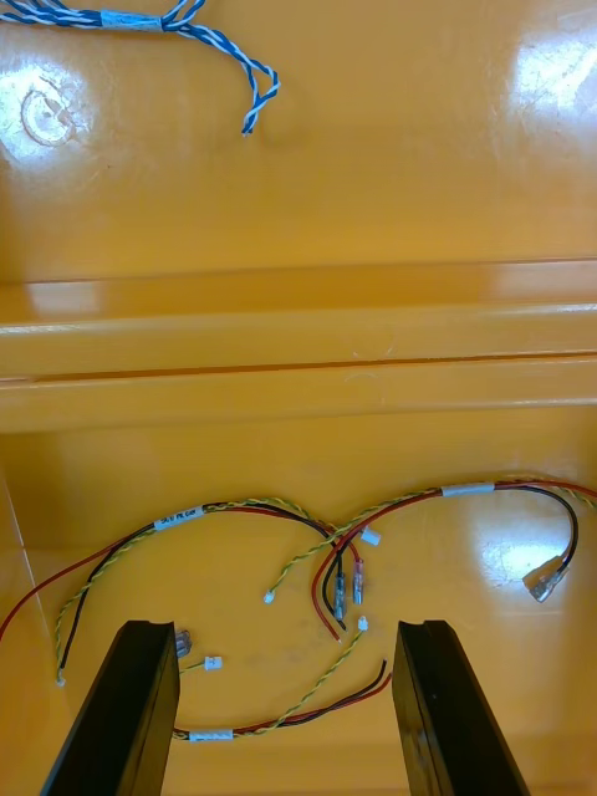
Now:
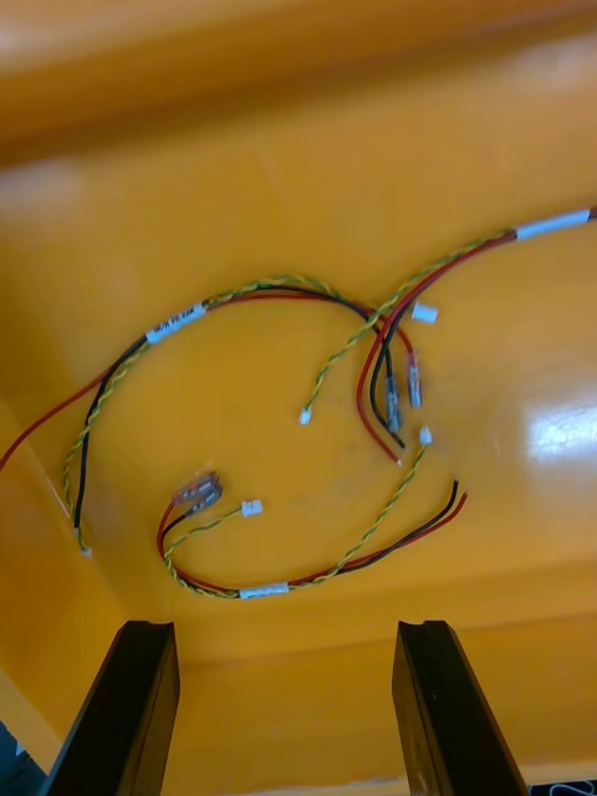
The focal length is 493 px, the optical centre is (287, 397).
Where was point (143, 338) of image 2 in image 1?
[151, 525]
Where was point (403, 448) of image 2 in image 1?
[344, 630]
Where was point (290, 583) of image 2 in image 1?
[235, 731]
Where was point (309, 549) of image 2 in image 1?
[255, 702]
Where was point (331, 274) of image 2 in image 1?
[304, 500]
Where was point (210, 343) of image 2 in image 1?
[203, 535]
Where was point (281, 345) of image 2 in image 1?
[258, 543]
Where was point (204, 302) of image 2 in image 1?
[204, 507]
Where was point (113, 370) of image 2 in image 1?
[121, 544]
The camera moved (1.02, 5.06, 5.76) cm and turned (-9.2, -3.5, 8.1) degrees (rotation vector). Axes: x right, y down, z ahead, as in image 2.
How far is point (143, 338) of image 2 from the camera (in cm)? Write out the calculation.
Match in image 1: (151, 525)
Lens distortion: small
Without the rotation = (151, 525) rotated by (9.2, 3.5, -8.1) degrees = (199, 457)
Disparity in y = 457 - 338 = 119 px
Pixels from centre = 457 - 397 = 60 px
Depth = (focal length × move down - pixels from centre × move ahead) / disparity = (493 × 5.06 - 60 × 5.76) / 119 = (2494.58 - 345.6) / 119 = 2148.98 / 119 = 18.1 cm
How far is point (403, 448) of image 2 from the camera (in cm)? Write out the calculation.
Match in image 1: (344, 630)
Lens distortion: small
Without the rotation = (344, 630) rotated by (9.2, 3.5, -8.1) degrees = (396, 530)
Disparity in y = 530 - 448 = 82 px
Pixels from centre = 530 - 397 = 133 px
Depth = (focal length × move down - pixels from centre × move ahead) / disparity = (493 × 5.06 - 133 × 5.76) / 82 = (2494.58 - 766.08) / 82 = 1728.5 / 82 = 21.1 cm
